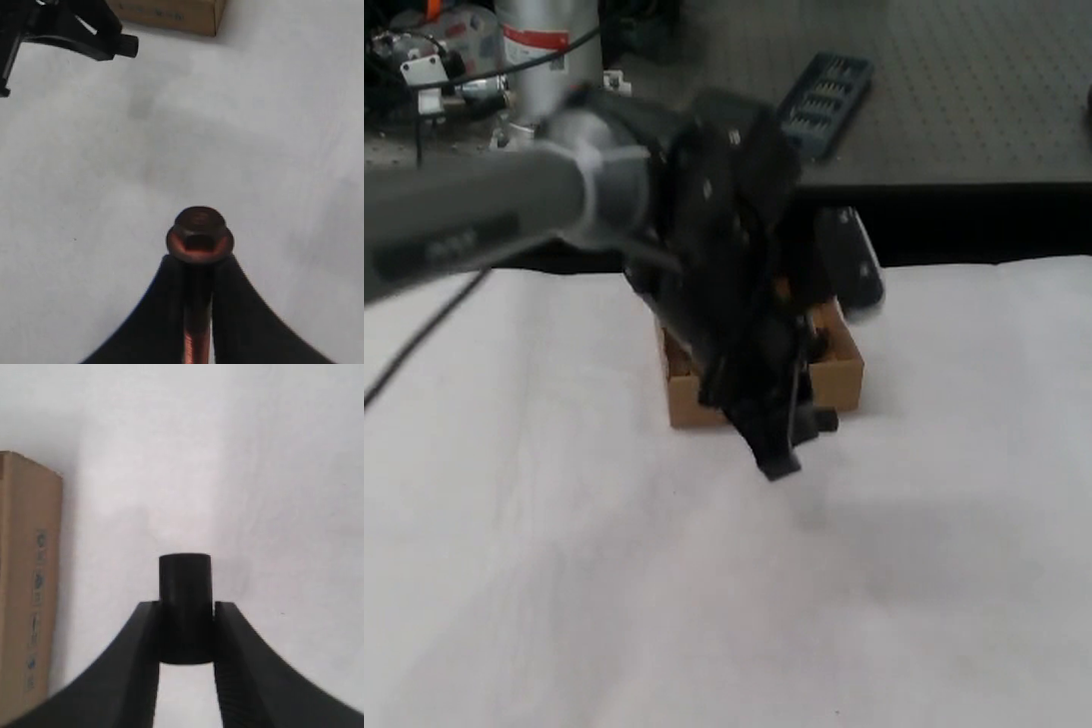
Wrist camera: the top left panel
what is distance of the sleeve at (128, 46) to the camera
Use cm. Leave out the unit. 27.2
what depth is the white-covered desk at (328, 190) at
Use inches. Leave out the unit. 13.8
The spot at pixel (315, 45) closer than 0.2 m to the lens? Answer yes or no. no
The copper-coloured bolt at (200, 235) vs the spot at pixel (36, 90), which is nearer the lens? copper-coloured bolt at (200, 235)
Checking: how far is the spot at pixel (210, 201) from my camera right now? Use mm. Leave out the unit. 361
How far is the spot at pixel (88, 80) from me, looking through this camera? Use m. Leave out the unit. 0.410
